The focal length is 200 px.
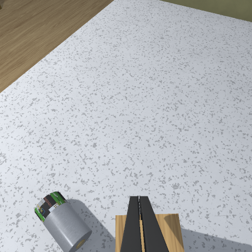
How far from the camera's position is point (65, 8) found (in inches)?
91.16

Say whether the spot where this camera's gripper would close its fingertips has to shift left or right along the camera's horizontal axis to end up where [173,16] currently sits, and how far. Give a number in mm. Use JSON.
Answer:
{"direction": "right", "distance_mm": 112}

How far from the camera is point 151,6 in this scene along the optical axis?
0.549m

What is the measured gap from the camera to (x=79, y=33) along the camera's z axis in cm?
47.4

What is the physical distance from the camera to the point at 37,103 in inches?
13.77

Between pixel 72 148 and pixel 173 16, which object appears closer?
pixel 72 148

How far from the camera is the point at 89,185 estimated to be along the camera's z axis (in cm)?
26.7

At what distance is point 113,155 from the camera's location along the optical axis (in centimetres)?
29.2

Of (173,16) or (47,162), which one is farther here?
(173,16)

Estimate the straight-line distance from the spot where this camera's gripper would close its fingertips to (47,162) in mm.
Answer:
166

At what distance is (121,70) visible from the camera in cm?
39.8

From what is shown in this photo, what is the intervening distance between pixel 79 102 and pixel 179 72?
0.660 ft

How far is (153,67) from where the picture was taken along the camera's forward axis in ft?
1.324

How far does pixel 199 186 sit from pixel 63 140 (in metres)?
0.204

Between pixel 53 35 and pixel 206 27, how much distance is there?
1.885 meters

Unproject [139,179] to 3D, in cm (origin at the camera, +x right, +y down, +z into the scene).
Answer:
(1.8, 7.2, 27.2)

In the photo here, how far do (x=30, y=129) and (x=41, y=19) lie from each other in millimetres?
2309

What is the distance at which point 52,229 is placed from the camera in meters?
0.212

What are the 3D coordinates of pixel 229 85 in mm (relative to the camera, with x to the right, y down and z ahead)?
(192, -75, 374)

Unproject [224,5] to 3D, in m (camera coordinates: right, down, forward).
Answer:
(0.245, -0.302, 0.504)

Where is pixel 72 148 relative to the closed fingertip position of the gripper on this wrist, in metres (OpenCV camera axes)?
(-0.089, -0.029, 0.124)

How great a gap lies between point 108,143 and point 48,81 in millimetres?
179

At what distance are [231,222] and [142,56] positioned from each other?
33.1 centimetres
